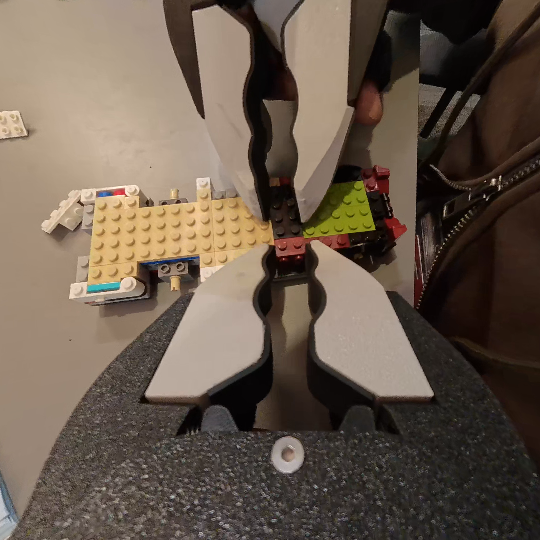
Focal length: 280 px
depth at the spot at [353, 400] ... 65 millimetres.
the spot at [350, 162] distance from viewpoint ... 189 millimetres.
the spot at [466, 207] distance to camera ... 133 millimetres.
viewer distance to the spot at [253, 106] ... 129 millimetres.
measured depth of the spot at [428, 303] ... 167 millimetres.
the spot at [19, 97] depth value ... 222 millimetres.
